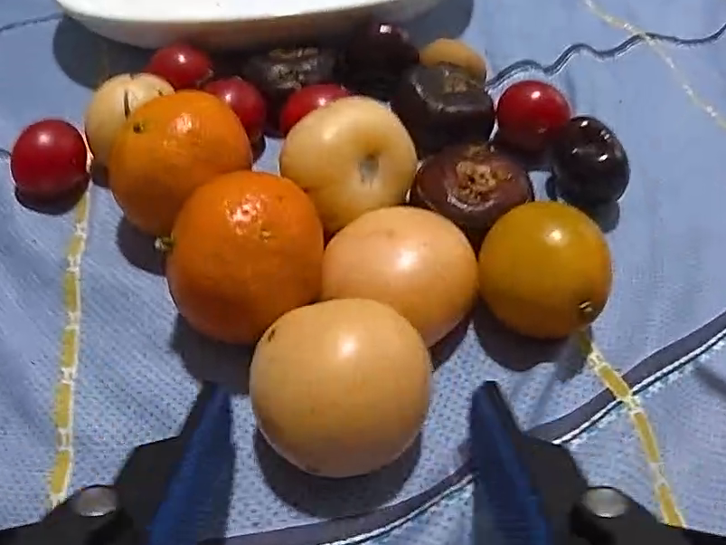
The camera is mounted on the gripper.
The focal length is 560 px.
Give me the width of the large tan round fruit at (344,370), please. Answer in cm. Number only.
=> 3.8
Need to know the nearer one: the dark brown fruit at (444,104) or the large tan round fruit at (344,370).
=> large tan round fruit
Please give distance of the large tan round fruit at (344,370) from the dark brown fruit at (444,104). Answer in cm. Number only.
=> 12.6
